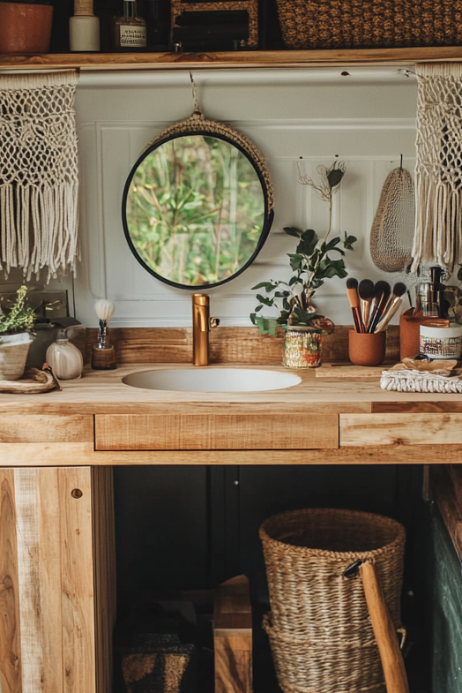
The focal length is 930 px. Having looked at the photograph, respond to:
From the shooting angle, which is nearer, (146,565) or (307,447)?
(307,447)

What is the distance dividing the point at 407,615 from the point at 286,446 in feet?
3.67

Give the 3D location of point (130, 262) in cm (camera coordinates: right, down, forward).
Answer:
(-32, -26, 292)

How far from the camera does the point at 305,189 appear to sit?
2863 millimetres

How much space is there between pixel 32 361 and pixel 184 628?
2.95 feet

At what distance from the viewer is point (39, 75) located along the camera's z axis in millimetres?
2697

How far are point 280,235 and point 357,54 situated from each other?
59 centimetres

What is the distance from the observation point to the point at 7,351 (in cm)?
245

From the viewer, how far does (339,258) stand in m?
2.90

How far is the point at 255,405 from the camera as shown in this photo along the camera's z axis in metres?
2.32

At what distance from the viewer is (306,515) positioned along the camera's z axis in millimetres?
2900

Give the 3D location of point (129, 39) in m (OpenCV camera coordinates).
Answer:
(-0.29, -0.88, 2.68)

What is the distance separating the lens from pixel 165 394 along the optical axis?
7.99 ft

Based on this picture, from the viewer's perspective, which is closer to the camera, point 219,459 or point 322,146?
point 219,459

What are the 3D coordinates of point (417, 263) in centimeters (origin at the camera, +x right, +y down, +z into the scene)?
(55, -25, 275)

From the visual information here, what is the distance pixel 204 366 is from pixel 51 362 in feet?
1.59

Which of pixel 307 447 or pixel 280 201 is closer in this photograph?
pixel 307 447

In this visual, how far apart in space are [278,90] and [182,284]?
0.66 m

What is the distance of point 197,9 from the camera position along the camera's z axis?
2650mm

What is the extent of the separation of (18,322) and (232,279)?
706 millimetres

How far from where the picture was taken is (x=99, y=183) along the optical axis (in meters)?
2.88
